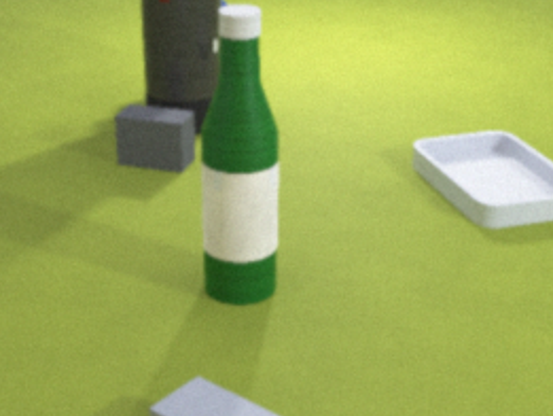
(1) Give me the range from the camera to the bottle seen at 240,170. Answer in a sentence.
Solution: It's roughly 765 mm from the lens.
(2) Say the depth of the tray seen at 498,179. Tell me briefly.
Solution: Around 1043 mm.
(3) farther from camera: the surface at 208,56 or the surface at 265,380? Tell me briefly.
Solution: The surface at 208,56, by depth.
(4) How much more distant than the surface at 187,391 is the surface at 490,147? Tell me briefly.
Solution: Close to 452 mm.
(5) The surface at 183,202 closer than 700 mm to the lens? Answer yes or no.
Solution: no
